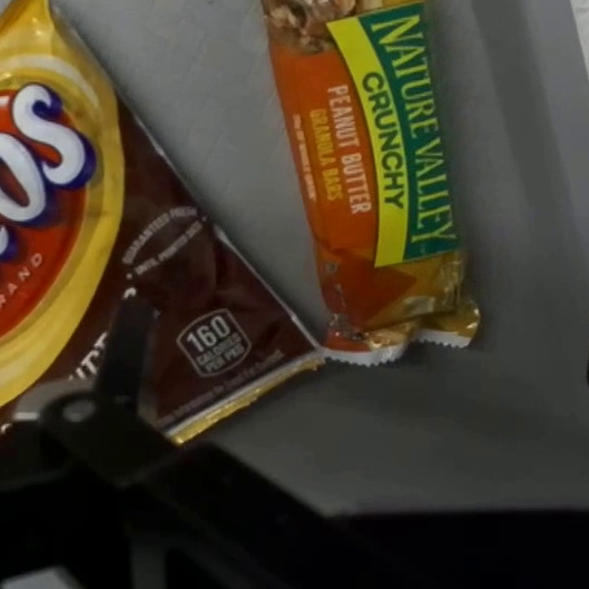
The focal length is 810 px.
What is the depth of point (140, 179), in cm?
21.8
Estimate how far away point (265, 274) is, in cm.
24.8
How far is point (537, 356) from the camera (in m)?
0.26
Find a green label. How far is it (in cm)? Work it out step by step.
Pixel: (379, 36)
Edges: (375, 11), (424, 257)
Apparent span = sqrt((424 - 375)^2 + (257 - 11)^2) = 251 px
Real span ≈ 6.6 cm
Depth = focal length * real span / apparent span = 810 * 6.6 / 251 = 21.3 cm
